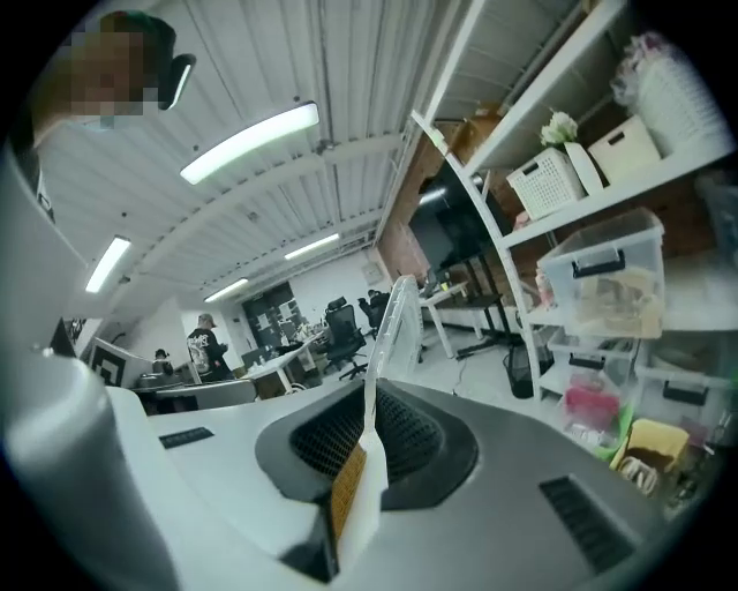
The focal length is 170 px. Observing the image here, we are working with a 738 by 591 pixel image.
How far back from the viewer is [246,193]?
1.646 m

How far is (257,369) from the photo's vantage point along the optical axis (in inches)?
73.45

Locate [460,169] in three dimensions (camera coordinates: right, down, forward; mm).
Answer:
(498, -692, 779)

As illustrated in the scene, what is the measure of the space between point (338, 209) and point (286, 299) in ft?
8.792

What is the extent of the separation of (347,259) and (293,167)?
115.04 inches

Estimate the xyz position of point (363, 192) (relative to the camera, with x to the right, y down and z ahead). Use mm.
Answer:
(-119, -1915, 2993)

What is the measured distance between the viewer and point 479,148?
0.625 metres

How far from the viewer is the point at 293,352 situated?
2467mm

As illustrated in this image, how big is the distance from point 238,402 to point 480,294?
184.3 centimetres

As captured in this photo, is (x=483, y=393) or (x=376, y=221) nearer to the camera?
(x=483, y=393)

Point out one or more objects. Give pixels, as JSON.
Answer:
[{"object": "clear plastic cover", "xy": [398, 315]}]

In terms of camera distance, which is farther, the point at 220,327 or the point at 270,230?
the point at 220,327

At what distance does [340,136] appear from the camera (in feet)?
5.460

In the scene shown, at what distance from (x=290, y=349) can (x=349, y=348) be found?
114.0cm

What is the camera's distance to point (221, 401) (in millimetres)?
127

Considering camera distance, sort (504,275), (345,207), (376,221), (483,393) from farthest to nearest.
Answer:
(376,221), (345,207), (504,275), (483,393)

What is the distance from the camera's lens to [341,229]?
373.9cm

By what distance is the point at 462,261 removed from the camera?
1439 mm
